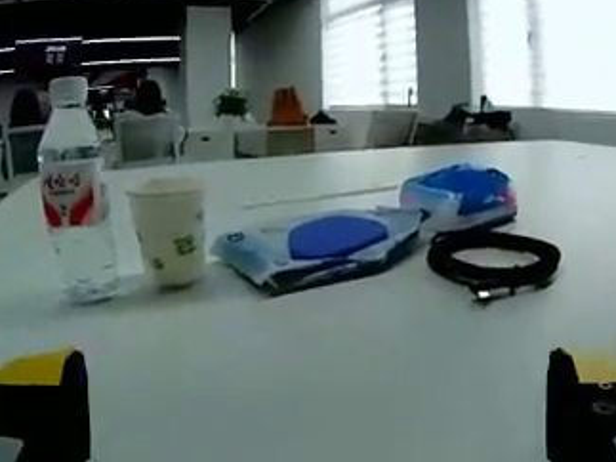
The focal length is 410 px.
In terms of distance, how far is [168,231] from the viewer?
0.305 meters

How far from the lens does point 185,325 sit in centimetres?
27.3

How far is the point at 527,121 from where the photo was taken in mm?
2530

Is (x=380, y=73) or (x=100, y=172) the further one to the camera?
(x=380, y=73)

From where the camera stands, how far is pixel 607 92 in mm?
1919

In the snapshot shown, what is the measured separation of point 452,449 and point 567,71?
9.383 ft

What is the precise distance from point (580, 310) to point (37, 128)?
280.1 cm

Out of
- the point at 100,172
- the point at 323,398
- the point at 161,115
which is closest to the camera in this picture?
the point at 323,398

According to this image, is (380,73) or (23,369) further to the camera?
(380,73)

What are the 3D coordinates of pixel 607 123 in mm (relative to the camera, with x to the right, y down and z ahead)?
(1831, -588, 1914)

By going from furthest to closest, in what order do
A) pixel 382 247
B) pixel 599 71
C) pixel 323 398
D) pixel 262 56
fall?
1. pixel 262 56
2. pixel 599 71
3. pixel 382 247
4. pixel 323 398

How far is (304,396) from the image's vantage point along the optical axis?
203 mm

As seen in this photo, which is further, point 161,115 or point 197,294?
point 161,115

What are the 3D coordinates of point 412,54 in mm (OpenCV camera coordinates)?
(1039, -1725, 3641)

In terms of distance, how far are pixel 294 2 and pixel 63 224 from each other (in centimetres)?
610.0

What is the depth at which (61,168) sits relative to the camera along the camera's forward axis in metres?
0.255

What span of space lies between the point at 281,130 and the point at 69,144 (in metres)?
3.697

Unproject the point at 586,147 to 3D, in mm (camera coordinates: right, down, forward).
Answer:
(1137, -299, 1346)

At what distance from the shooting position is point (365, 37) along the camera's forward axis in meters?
4.273

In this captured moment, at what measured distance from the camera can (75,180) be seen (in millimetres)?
262

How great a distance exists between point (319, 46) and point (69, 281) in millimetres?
5356

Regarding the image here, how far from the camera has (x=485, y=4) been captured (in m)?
2.672

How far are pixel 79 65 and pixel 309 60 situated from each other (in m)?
3.195
